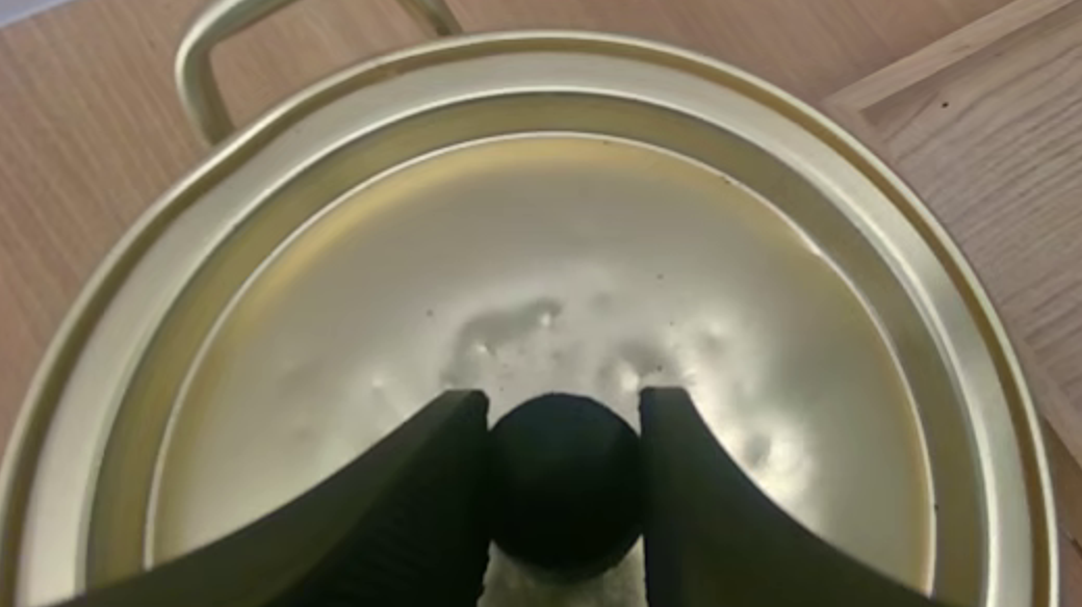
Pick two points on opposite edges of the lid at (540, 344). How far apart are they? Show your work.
Actual span: about 16.8 cm
Opposite edges: (73, 310), (1023, 381)
Span in pixels = sqrt((1023 - 73)^2 + (381 - 310)^2) = 953 px
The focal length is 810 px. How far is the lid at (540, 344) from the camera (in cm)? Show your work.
Depth = focal length * actual span / span in pixels = 810 * 16.8 / 953 = 14.3 cm
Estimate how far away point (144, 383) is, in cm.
13.7
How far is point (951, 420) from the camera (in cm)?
14.7
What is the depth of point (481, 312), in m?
0.146
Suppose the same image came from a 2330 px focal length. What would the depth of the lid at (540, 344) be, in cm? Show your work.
Depth = focal length * actual span / span in pixels = 2330 * 16.8 / 953 = 41.1 cm
